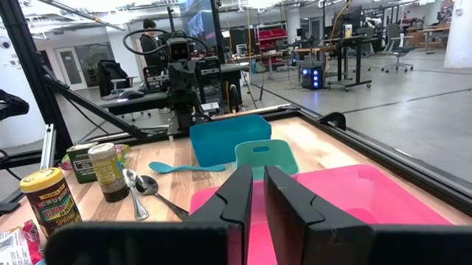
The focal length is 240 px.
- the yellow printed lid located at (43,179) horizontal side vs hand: left
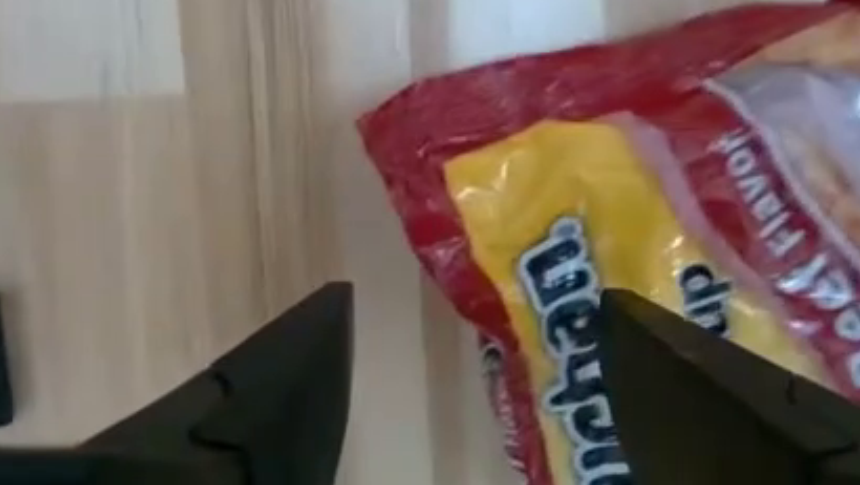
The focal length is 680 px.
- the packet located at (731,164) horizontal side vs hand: right
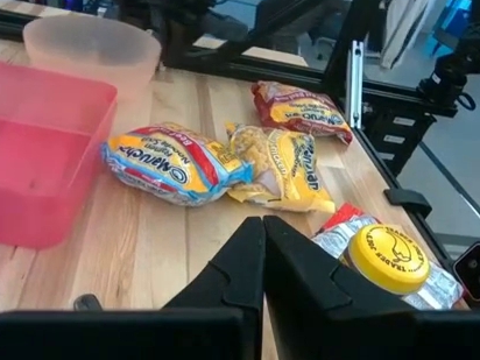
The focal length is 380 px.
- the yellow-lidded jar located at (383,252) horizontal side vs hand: right
